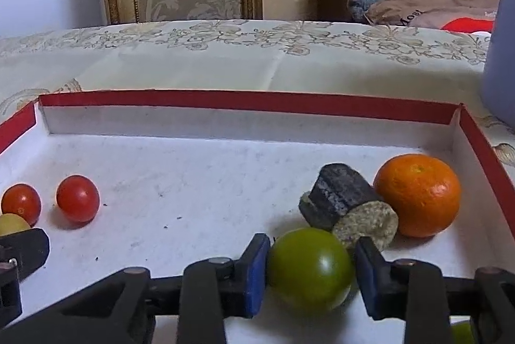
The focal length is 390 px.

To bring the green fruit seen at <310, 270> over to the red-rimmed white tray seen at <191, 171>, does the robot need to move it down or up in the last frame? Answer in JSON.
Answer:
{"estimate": "up"}
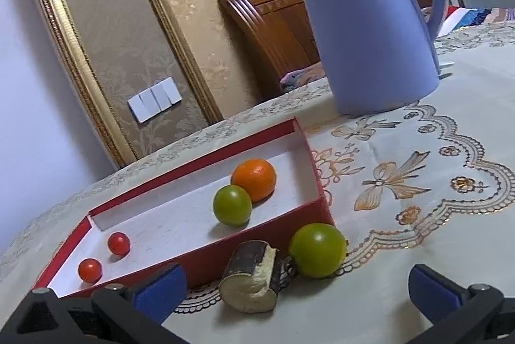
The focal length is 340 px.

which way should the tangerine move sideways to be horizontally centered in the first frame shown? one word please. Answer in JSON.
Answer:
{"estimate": "left"}
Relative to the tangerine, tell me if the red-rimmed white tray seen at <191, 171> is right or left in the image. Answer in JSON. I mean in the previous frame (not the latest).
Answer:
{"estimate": "left"}
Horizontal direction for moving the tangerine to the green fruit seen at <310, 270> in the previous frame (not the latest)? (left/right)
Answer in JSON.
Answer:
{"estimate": "left"}
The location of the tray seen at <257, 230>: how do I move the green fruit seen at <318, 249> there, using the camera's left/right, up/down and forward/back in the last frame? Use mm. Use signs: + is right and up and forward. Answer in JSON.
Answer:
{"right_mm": -38, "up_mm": 8, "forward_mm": 25}
